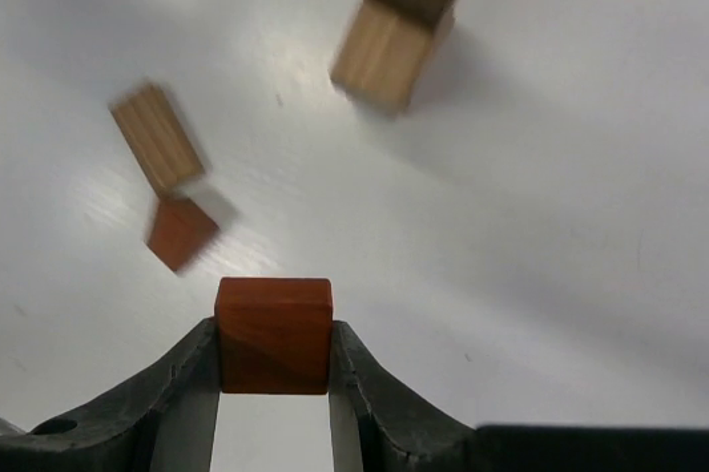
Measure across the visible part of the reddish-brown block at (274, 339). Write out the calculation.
True size ≈ 3.1 cm
Edges: (274, 279), (274, 394)
Size in the image = 394 - 279 = 115 px
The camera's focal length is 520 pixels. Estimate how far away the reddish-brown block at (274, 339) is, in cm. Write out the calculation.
Depth = focal length · true size / size in the image = 520 · 3.1 / 115 = 14.0 cm
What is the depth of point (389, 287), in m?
0.307
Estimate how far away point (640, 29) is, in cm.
26.2
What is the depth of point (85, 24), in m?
0.310
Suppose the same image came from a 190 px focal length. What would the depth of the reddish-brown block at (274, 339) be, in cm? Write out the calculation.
Depth = focal length · true size / size in the image = 190 · 3.1 / 115 = 5.1 cm
